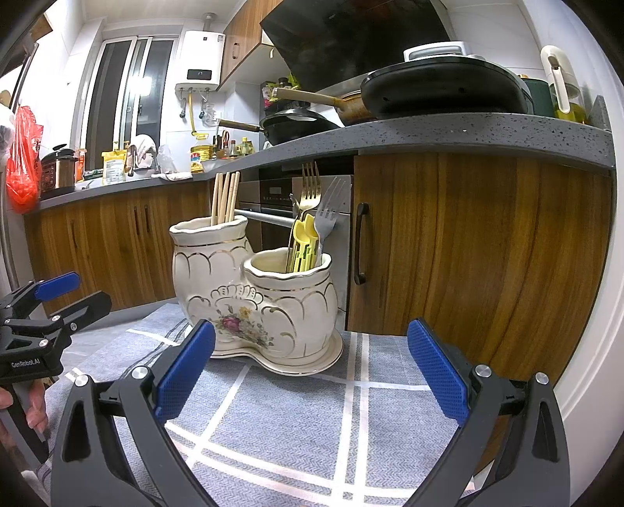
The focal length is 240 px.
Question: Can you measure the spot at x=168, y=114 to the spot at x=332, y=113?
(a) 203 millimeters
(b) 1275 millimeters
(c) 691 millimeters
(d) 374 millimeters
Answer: b

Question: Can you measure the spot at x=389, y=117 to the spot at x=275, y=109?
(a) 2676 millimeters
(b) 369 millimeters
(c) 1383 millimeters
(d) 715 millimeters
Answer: c

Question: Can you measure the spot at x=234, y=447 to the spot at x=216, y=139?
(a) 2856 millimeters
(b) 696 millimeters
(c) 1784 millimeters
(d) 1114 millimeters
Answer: c

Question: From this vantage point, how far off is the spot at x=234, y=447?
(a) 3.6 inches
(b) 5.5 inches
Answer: b

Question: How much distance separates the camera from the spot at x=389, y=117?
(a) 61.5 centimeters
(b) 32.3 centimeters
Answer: b

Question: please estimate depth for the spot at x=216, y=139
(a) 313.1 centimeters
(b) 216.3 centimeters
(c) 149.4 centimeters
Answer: c

